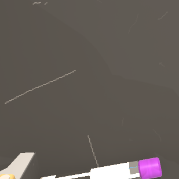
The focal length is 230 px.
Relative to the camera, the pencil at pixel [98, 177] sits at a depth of 0.130 m.
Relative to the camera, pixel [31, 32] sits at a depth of 0.171 m.
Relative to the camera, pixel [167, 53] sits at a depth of 0.141 m.
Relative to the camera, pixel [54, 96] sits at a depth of 0.158 m.
